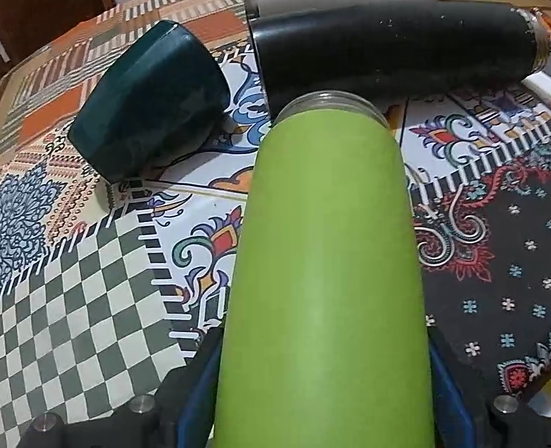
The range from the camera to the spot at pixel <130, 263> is 17.7 centimetres.
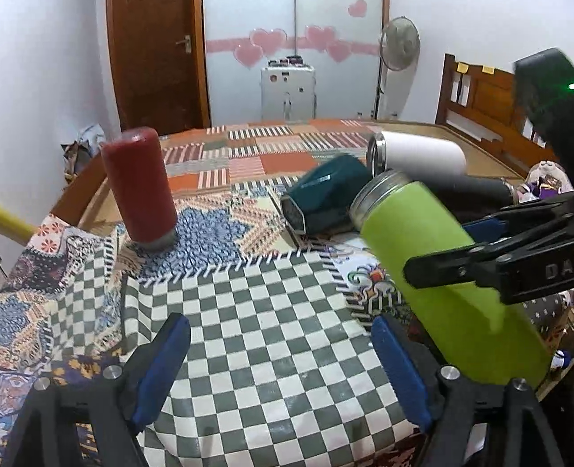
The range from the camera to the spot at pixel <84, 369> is 14.4 centimetres.
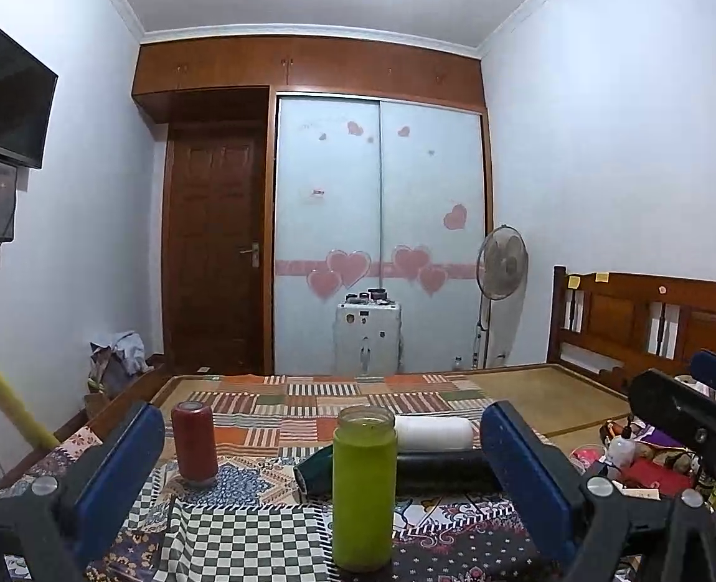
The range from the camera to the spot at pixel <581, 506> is 6.5 centimetres.
